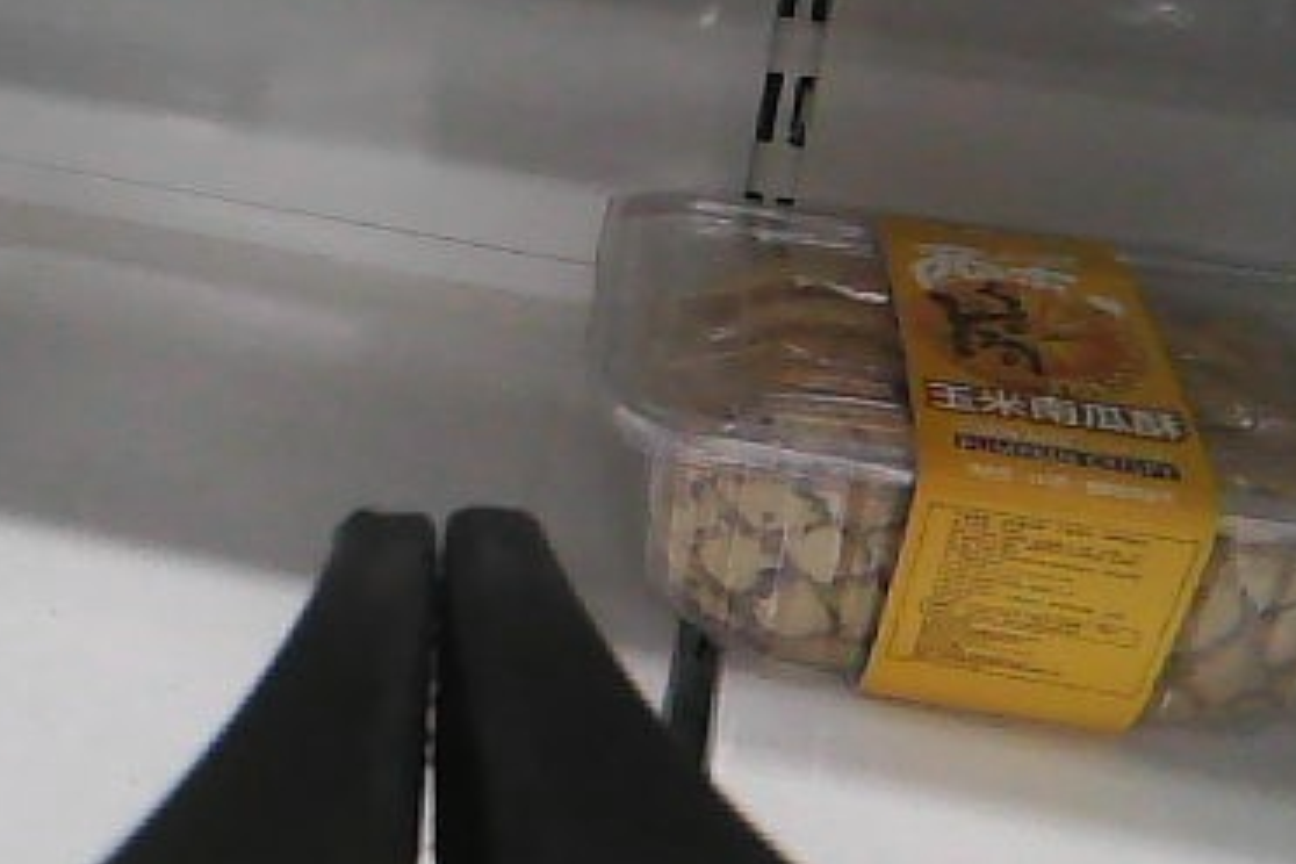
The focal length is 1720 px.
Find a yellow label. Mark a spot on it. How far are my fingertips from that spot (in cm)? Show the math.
Where the fingertips would meet: pixel (444, 642), depth ≈ 12.0 cm
Yellow label: pixel (1067, 503), depth ≈ 43.4 cm
Ahead = object depth - fingertip depth = 43.4 - 12.0 = 31.4 cm
Right of the fingertips ≈ 15.6 cm
Down from the fingertips ≈ 4.3 cm
Distance = √(ahead² + right² + down²) = √(31.4² + 15.6² + 4.3²) = 35.3 cm
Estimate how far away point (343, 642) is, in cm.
9.6
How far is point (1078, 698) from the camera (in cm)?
47.0
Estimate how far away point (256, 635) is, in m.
0.50
